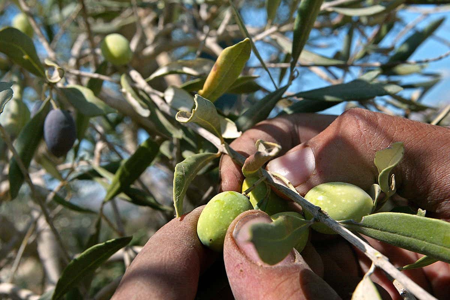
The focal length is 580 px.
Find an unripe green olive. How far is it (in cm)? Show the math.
Pixel: (339, 203)
Edges: (304, 212), (373, 202)
Apparent size = sqrt((373 - 304)^2 + (212 - 202)^2) = 70 px
Actual size: about 2.5 cm
Distance = focal length * actual size / apparent size = 580 * 2.5 / 70 = 20.7 cm
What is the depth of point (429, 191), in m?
0.227
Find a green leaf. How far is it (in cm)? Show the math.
Pixel: (350, 92)
Edges: (294, 95), (402, 88)
Apparent size = sqrt((402 - 294)^2 + (95 - 88)^2) = 108 px
Actual size: about 5.0 cm
Distance = focal length * actual size / apparent size = 580 * 5.0 / 108 = 26.9 cm
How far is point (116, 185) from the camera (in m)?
0.285
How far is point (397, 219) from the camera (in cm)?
19.2
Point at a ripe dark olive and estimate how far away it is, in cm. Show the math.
Pixel: (59, 132)
Edges: (59, 109), (60, 156)
Apparent size = sqrt((60 - 59)^2 + (156 - 109)^2) = 47 px
Actual size: about 2.1 cm
Distance = focal length * actual size / apparent size = 580 * 2.1 / 47 = 25.9 cm
